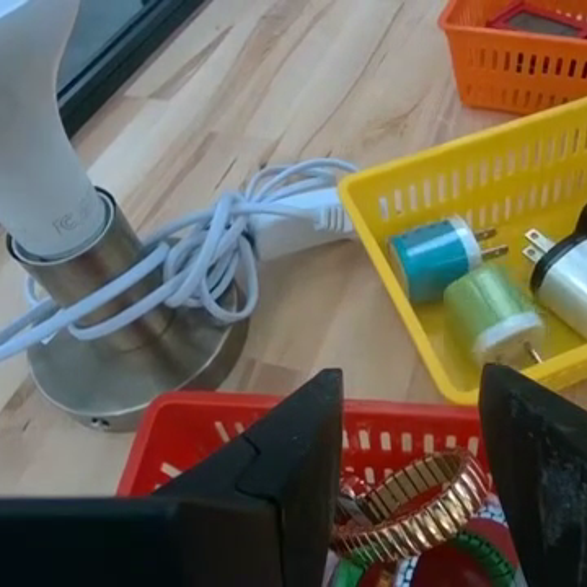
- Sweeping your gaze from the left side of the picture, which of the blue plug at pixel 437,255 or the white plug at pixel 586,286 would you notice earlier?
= the blue plug
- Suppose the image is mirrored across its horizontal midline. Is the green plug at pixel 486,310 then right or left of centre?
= right
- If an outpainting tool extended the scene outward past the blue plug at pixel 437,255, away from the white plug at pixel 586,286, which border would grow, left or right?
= left
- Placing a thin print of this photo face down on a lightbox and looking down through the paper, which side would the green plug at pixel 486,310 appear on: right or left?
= left
